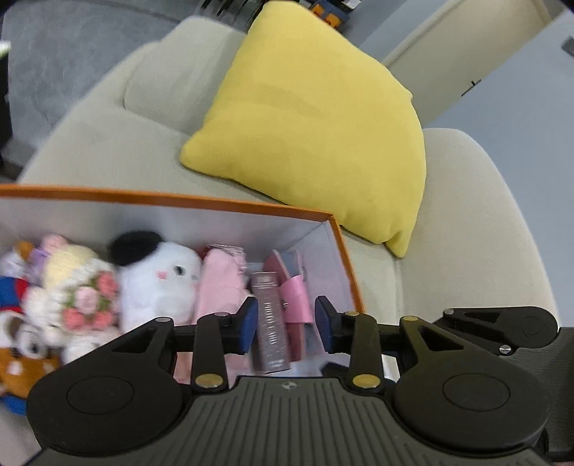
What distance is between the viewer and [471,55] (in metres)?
1.12

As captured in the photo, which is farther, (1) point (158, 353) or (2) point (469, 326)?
(2) point (469, 326)

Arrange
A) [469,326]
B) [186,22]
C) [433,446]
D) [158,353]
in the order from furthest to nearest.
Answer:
1. [186,22]
2. [469,326]
3. [158,353]
4. [433,446]

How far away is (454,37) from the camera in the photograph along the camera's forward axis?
1.07 meters

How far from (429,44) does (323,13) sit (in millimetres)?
855

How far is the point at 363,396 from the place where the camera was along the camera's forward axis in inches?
2.14

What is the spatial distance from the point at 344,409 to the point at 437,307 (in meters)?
0.43

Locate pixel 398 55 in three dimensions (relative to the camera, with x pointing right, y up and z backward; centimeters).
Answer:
(66.3, 112.4, -126.2)

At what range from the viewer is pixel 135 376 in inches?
2.10

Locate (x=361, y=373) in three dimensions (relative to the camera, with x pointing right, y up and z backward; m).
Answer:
(0.018, -0.036, -0.062)

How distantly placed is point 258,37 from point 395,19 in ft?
4.89

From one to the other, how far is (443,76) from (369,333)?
1.88 metres

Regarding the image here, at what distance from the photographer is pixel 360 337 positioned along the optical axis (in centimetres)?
8.2

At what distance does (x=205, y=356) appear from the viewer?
7.0 cm

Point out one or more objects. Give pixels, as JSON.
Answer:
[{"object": "pink wallet", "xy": [295, 305]}, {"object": "orange-rimmed box", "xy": [179, 199]}, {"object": "beige sofa", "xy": [466, 233]}, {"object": "yellow cushion", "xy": [319, 121]}, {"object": "mauve booklet", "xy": [269, 318]}, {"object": "folded pink cloth", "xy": [219, 283]}]

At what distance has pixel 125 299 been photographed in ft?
0.57

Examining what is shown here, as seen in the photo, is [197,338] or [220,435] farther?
[197,338]

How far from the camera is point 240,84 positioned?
262 millimetres
